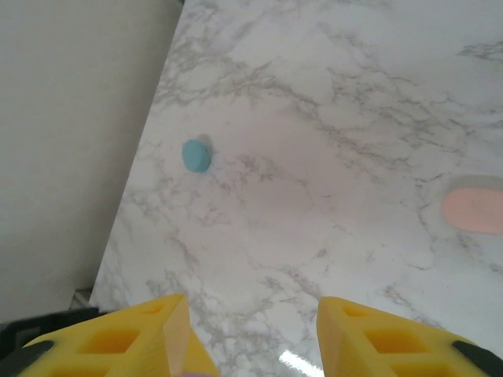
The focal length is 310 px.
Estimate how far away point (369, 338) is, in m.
0.069
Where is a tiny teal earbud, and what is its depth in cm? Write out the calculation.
Location: (196, 156)
Opposite edges: (191, 140), (201, 172)
Apparent span = √((201 − 191)² + (172 − 140)²) = 34 px
True span ≈ 5.8 cm
Distance = focal length × true span / apparent span = 310 × 5.8 / 34 = 52.9 cm
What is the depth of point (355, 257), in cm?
35.6
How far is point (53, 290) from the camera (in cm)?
65.2
